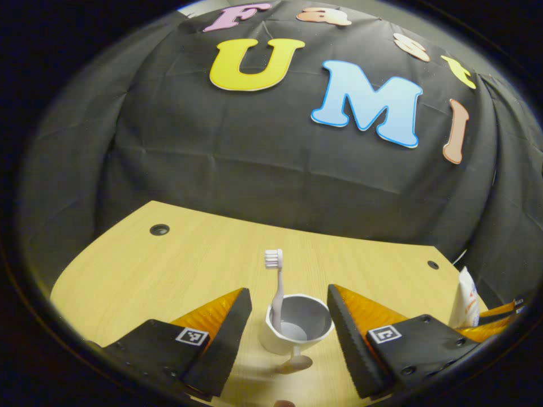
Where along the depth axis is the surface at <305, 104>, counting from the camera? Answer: 51.7 cm
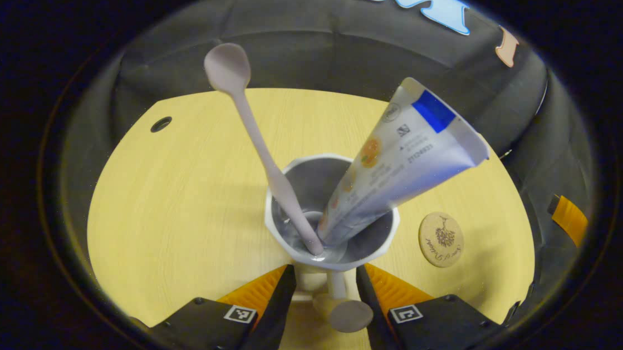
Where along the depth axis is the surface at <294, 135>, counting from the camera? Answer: 30.9 cm
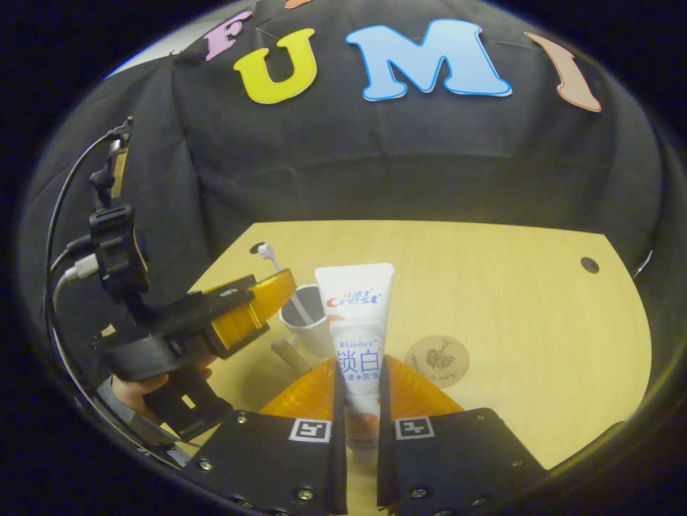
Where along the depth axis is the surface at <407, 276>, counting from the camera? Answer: 43.2 cm
